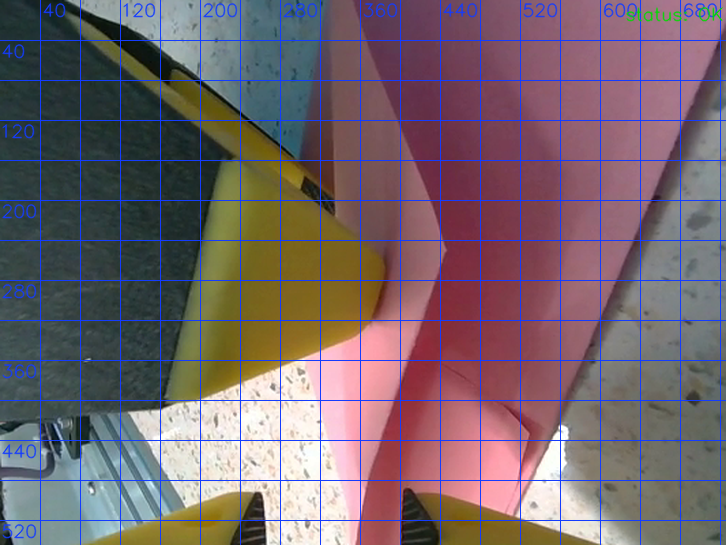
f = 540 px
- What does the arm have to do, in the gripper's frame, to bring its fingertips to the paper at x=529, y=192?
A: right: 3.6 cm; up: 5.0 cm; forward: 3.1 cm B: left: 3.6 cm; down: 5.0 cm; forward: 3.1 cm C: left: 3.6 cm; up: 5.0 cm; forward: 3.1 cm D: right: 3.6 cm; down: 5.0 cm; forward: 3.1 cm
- A
